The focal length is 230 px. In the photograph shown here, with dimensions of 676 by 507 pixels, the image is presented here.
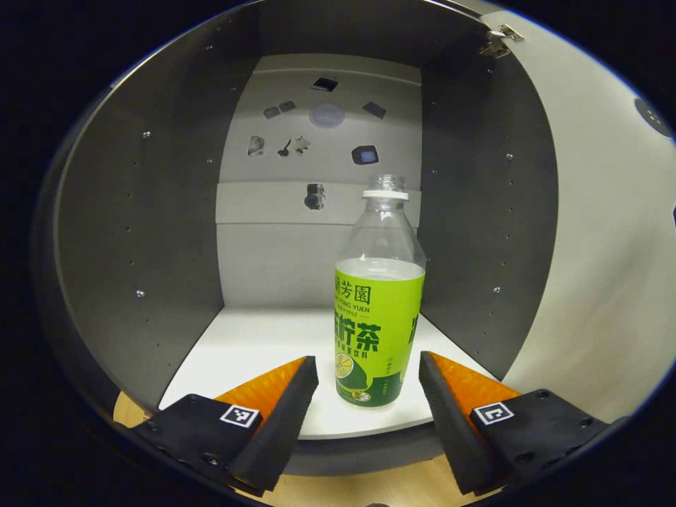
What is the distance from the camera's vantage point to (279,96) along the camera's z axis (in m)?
0.32

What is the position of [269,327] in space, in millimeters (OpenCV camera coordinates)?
(-107, 125, 314)

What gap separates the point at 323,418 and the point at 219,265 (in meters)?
0.32

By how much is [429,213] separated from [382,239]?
254 mm

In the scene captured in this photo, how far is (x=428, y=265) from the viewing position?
1.129ft

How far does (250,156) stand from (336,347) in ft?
1.17

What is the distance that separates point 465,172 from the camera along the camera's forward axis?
9.57 inches

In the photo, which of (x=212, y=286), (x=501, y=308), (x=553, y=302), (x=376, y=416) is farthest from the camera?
(x=212, y=286)

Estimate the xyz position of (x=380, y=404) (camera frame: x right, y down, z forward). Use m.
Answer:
(0.031, 0.143, 0.146)

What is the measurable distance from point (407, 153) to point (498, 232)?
258 millimetres

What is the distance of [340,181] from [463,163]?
200 millimetres

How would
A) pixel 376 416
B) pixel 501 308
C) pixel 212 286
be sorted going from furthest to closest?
pixel 212 286, pixel 501 308, pixel 376 416

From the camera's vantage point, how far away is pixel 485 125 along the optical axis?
0.609 ft

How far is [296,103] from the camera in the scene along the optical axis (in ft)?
1.08

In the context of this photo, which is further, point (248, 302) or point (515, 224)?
point (248, 302)

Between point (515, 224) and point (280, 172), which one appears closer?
point (515, 224)

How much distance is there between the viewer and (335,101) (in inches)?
13.25

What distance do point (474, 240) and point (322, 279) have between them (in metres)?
0.25

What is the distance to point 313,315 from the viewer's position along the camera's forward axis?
360 mm

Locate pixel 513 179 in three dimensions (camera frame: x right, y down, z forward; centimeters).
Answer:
(17.1, -8.6, 16.1)

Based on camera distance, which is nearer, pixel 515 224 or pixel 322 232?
pixel 515 224

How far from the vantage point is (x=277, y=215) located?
13.88 inches

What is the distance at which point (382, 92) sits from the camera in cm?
34.1
